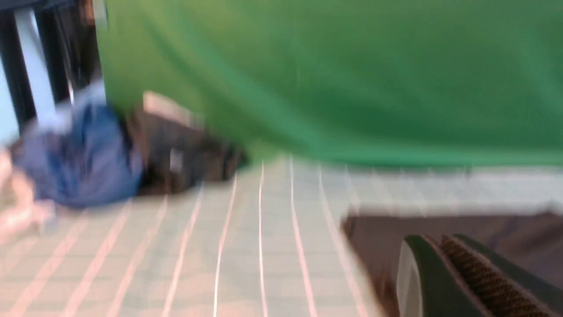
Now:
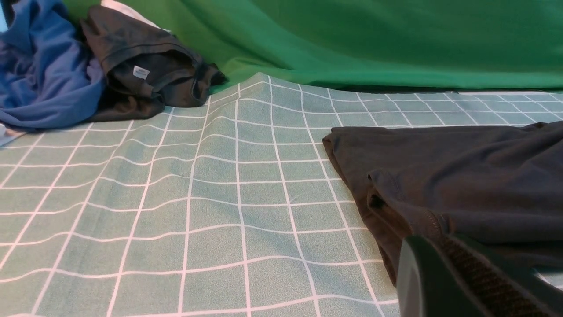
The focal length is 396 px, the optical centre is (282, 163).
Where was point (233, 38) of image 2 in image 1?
[259, 121]
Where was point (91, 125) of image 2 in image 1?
[129, 200]
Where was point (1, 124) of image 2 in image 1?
[53, 201]
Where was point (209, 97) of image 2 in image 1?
[236, 172]
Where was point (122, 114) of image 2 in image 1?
[157, 191]
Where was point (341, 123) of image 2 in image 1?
[357, 203]
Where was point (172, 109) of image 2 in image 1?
[202, 184]
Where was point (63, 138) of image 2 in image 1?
[105, 214]
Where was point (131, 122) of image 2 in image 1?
[165, 197]
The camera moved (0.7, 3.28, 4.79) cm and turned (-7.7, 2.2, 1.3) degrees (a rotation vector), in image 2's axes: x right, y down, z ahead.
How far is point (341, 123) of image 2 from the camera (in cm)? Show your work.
Same point in image 1: (357, 203)
Lens distortion: small
Corrected for the turn = (357, 203) rotated by (7.7, -2.2, -1.3) degrees = (341, 148)
Parallax in y = 148 - 123 = 25 px
Pixels from centre = 148 - 163 = -15 px
Depth = (focal length * move down - pixels from centre * move ahead) / parallax = (396 * 3.28 - (-15) * 4.79) / 25 = (1298.88 - (-71.85)) / 25 = 1370.73 / 25 = 54.8 cm
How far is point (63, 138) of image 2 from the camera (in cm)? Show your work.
Same point in image 1: (105, 214)
Lens distortion: small
Corrected for the turn = (105, 214) rotated by (7.7, -2.2, -1.3) degrees = (89, 165)
Parallax in y = 165 - 138 = 27 px
Pixels from centre = 165 - 163 = 2 px
Depth = (focal length * move down - pixels from centre * move ahead) / parallax = (396 * 3.28 - 2 * 4.79) / 27 = (1298.88 - 9.58) / 27 = 1289.3 / 27 = 47.8 cm
